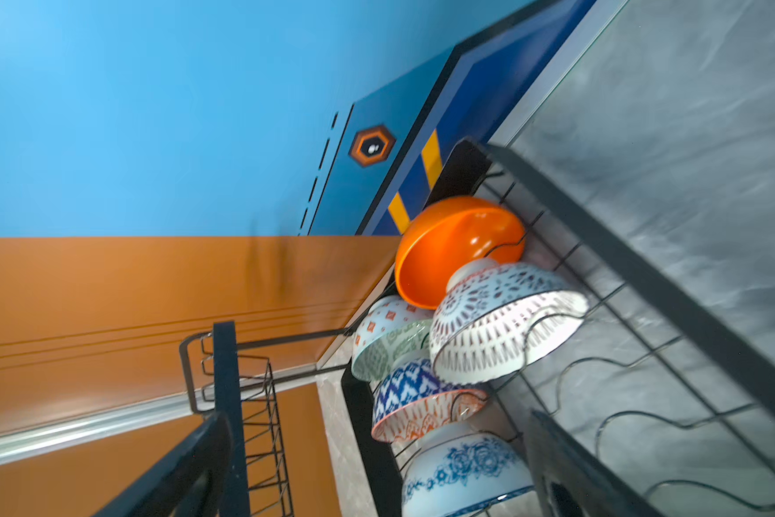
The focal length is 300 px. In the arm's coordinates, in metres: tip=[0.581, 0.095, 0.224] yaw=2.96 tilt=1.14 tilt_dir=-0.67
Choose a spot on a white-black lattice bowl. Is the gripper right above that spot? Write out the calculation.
White-black lattice bowl: pixel (494, 325)
Where the gripper would land: (653, 336)
Error right in the picture ≈ -0.098 m
Error up in the picture ≈ -0.010 m (as if seen from straight overhead; perspective puts the point's pixel above the landing spot)
Picture right, in the arm's axes = (cos(yaw), sin(yaw)) = (cos(2.96), sin(2.96)) = (-0.984, 0.181)
Picture up, in the arm's axes = (-sin(yaw), cos(yaw)) = (-0.181, -0.984)
Move = error right × picture right + error up × picture up = -0.098 × (-0.984, 0.181) + (-0.010) × (-0.181, -0.984) = (0.098, -0.008) m
Goal = tip + move = (0.581, 0.095) + (0.098, -0.008) = (0.679, 0.087) m
Length of the move = √(0.098² + (-0.008)²) = 0.098 m
Lined up (within 0.02 m)? 0.098 ≥ 0.02, so no
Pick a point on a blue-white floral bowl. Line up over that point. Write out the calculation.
Blue-white floral bowl: pixel (467, 472)
Where the gripper would land: (653, 336)
Error right in the picture ≈ -0.075 m
Error up in the picture ≈ -0.100 m
Picture right, in the arm's axes = (cos(yaw), sin(yaw)) = (cos(2.96), sin(2.96)) = (-0.984, 0.181)
Picture up, in the arm's axes = (-sin(yaw), cos(yaw)) = (-0.181, -0.984)
Move = error right × picture right + error up × picture up = -0.075 × (-0.984, 0.181) + (-0.100) × (-0.181, -0.984) = (0.092, 0.085) m
Goal = tip + move = (0.581, 0.095) + (0.092, 0.085) = (0.673, 0.180) m
Length of the move = √(0.092² + 0.085²) = 0.125 m
Lined up before the move (within 0.02 m)? 0.125 ≥ 0.02, so no
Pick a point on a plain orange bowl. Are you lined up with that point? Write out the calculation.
Plain orange bowl: pixel (462, 227)
Where the gripper would land: (653, 336)
Error right in the picture ≈ -0.108 m
Error up in the picture ≈ 0.070 m
Picture right, in the arm's axes = (cos(yaw), sin(yaw)) = (cos(2.96), sin(2.96)) = (-0.984, 0.181)
Picture up, in the arm's axes = (-sin(yaw), cos(yaw)) = (-0.181, -0.984)
Move = error right × picture right + error up × picture up = -0.108 × (-0.984, 0.181) + 0.070 × (-0.181, -0.984) = (0.094, -0.088) m
Goal = tip + move = (0.581, 0.095) + (0.094, -0.088) = (0.675, 0.007) m
Length of the move = √(0.094² + (-0.088)²) = 0.129 m
Lined up (within 0.02 m)? 0.129 ≥ 0.02, so no
